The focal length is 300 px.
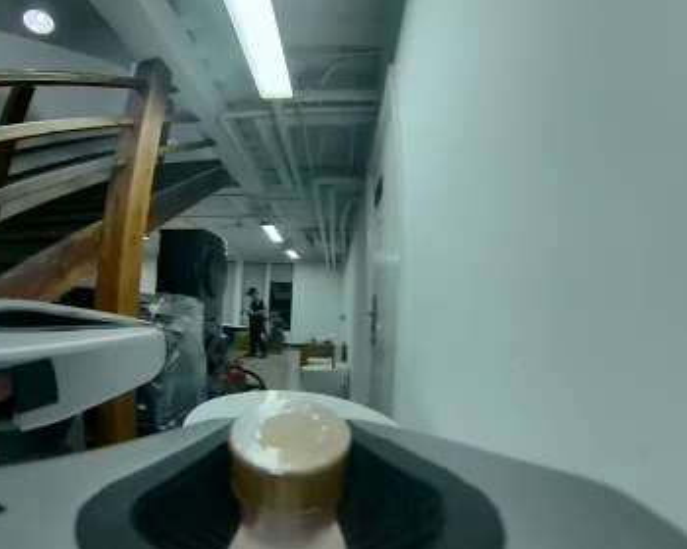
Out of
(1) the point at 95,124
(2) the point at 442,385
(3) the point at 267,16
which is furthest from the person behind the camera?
(3) the point at 267,16

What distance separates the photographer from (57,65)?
1.465 m

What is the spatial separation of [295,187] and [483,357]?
8.299ft

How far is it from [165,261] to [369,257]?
5.417 ft

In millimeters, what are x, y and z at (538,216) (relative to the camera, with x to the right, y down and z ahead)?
(251, -73, 352)

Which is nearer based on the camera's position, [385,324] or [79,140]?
[385,324]

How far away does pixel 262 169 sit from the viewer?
2654 millimetres

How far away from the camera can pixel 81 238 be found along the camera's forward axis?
0.868 metres

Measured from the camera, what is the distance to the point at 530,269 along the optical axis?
37.1 cm

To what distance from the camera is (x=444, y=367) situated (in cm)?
64.9

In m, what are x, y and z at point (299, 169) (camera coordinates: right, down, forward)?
(-0.369, -0.924, 2.487)

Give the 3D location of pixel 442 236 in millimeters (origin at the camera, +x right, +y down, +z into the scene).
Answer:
(235, -90, 696)

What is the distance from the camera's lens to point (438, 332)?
0.707 meters

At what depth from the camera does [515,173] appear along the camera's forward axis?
39.8cm

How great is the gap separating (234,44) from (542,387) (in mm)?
1843

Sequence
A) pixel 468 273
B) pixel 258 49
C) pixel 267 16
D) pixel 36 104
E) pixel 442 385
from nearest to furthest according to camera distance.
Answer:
pixel 468 273 < pixel 442 385 < pixel 267 16 < pixel 258 49 < pixel 36 104

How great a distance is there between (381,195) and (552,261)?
133.3 cm

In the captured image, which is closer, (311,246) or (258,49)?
(258,49)

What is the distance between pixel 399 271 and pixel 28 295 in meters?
1.291

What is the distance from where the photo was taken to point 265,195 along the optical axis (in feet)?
9.712

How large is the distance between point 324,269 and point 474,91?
141.70 inches

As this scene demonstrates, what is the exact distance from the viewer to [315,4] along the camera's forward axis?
1.078m

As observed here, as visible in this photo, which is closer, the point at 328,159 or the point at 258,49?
the point at 258,49
